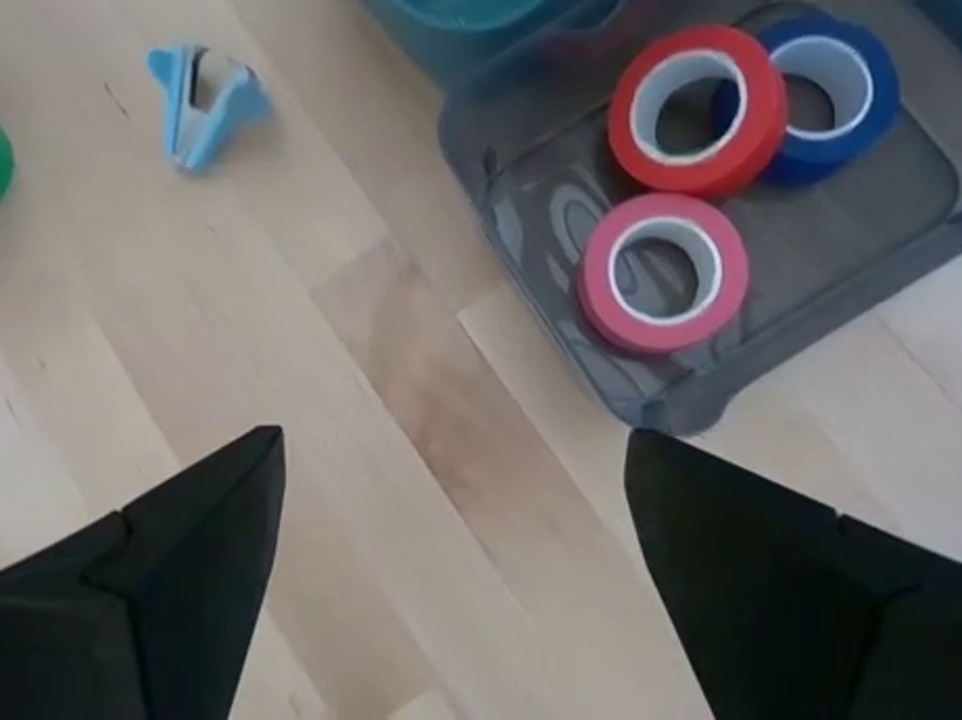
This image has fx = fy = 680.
1. Ignore everything else; how wide is the red roll at [700, 53]? Give it in metres.
0.06
2. depth from camera for the red roll at [700, 53]
Give it in metres.
0.26
